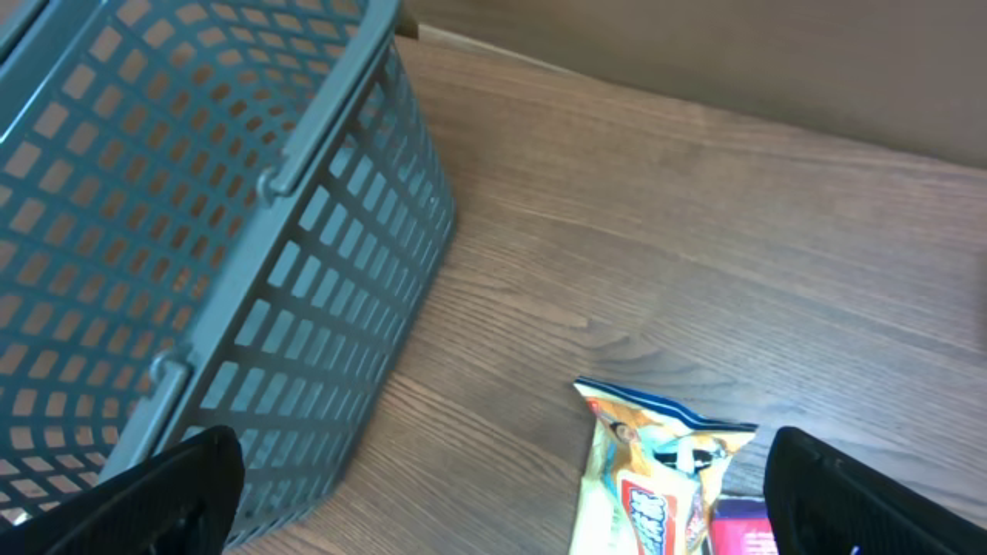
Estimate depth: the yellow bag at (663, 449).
35.3 centimetres.
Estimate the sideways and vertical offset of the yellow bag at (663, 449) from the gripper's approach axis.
12.0 centimetres right, 19.2 centimetres down.
